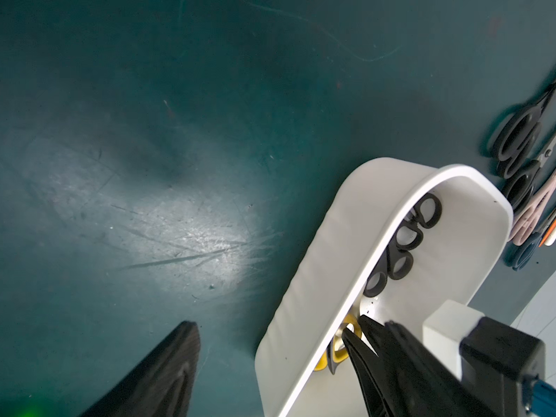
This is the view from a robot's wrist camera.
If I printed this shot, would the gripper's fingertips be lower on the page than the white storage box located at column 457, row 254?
Yes
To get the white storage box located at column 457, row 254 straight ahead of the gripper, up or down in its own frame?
Down
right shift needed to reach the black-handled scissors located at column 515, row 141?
Yes
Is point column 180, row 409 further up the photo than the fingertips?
No
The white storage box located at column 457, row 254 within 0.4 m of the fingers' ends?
Yes
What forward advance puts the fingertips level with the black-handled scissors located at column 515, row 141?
19.4 cm
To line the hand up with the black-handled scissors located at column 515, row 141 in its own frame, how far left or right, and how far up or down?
Right by 24.4 cm and up by 3.0 cm
